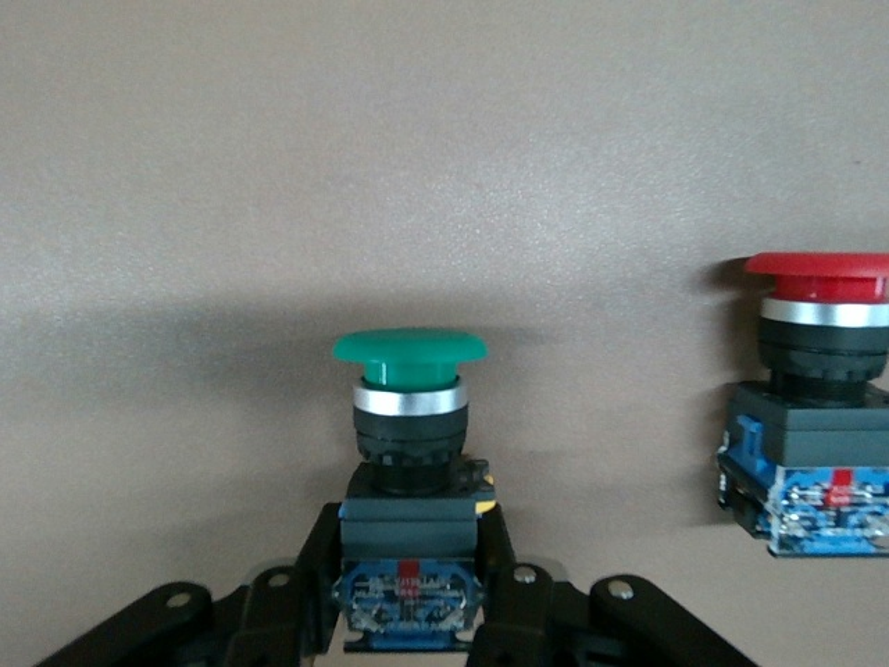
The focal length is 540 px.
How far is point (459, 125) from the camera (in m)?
0.149
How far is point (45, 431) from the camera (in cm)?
15.9
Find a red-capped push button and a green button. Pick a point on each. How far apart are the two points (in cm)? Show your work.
Red-capped push button: at (807, 277), depth ≈ 13.2 cm
Green button: at (406, 360), depth ≈ 12.4 cm
Gap in the image plane ≈ 10.0 cm
Depth gap = 13.2 − 12.4 = 0.8 cm
Total distance = √(gap in the image plane² + depth gap²) = √(10.0² + 0.8²) = 10.0 cm
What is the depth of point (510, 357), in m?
0.156
